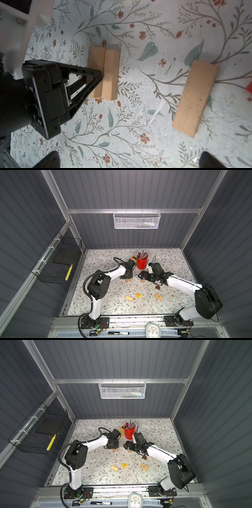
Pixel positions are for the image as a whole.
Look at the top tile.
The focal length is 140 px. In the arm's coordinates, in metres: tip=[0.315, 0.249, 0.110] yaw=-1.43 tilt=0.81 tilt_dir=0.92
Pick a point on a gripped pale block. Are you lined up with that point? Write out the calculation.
Gripped pale block: pixel (94, 60)
Where the gripper would land, going straight down: (172, 128)
Gap right in the image ≈ -0.115 m
Gap up in the image ≈ 0.086 m
Image right, in the arm's axes = (cos(yaw), sin(yaw)) = (cos(-1.43), sin(-1.43)) = (0.140, -0.990)
Image up, in the arm's axes = (-sin(yaw), cos(yaw)) = (0.990, 0.140)
Move = gap right × image right + gap up × image up = -0.115 × (0.140, -0.990) + 0.086 × (0.990, 0.140) = (0.069, 0.126) m
New position = tip + move = (0.315, 0.249) + (0.069, 0.126) = (0.384, 0.375) m
Length of the move = √(0.069² + 0.126²) = 0.144 m
Lined up (within 0.02 m)? 0.144 ≥ 0.02, so no
